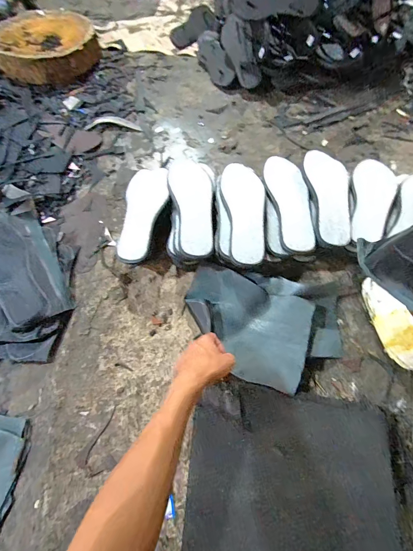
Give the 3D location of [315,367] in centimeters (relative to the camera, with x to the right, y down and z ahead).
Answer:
(21.3, 18.0, 55.9)

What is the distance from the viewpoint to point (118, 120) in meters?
0.89

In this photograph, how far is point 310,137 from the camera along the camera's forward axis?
86.3 centimetres

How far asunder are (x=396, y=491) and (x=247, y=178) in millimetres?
635

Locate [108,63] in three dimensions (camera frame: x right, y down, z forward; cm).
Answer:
(-35.8, -77.7, 105.1)

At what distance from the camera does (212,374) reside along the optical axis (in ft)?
1.37

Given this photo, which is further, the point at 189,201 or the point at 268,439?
the point at 189,201

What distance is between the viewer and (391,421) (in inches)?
20.04

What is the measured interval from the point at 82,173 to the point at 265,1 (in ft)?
2.39

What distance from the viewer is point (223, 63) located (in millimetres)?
949

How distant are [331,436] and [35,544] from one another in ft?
1.68

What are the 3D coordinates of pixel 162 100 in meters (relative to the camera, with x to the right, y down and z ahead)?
(-0.146, -0.580, 0.950)

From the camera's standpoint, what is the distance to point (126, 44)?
1.10 meters

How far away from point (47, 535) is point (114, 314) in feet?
1.22

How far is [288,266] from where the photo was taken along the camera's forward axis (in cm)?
65.9

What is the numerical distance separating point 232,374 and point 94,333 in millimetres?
300

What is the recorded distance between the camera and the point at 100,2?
1.28 metres

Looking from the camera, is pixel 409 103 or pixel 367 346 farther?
pixel 409 103

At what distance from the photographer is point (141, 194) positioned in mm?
667

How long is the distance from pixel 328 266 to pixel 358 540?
1.576ft

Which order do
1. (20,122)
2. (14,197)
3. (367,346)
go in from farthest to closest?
(20,122) → (14,197) → (367,346)

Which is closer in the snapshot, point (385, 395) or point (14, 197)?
point (385, 395)

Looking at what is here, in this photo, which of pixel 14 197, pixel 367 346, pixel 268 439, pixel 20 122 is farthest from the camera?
pixel 20 122
